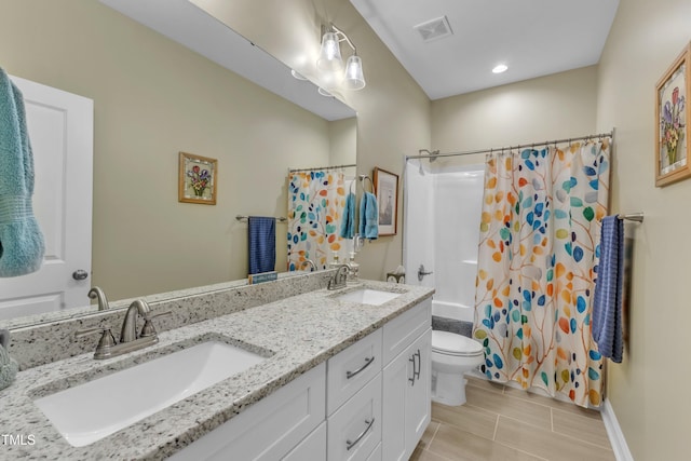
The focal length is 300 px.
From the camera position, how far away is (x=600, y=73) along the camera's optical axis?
8.00 ft

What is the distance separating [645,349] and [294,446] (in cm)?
158

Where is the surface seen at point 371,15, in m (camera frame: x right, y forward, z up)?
(0.18, 2.09, 1.48)

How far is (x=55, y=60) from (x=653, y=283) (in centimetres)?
220

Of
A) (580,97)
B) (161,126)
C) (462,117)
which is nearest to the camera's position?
(161,126)

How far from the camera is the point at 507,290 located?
2383 mm

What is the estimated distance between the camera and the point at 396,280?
85.8 inches

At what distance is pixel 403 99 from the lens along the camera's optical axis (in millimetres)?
2691

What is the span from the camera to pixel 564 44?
2.33m

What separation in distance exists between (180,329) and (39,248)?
1.58 ft

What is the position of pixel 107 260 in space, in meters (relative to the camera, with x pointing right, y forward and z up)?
(-0.70, 0.90, -0.09)

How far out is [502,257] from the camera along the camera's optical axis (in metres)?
2.39

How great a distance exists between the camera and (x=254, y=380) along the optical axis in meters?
0.70

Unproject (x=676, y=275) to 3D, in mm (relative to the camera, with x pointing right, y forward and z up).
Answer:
(1176, 1081, -161)

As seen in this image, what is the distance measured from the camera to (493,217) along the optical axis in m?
2.43

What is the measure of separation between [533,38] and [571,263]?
1678mm

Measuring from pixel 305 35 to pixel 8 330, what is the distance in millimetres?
1706

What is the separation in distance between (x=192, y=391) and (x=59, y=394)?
11.6 inches

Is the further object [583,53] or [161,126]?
[583,53]

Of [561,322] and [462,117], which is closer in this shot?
[561,322]

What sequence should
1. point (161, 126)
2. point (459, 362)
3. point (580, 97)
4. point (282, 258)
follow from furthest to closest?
point (580, 97) > point (459, 362) > point (282, 258) > point (161, 126)

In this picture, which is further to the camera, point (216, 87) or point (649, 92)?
point (649, 92)

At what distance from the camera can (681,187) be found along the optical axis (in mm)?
1051
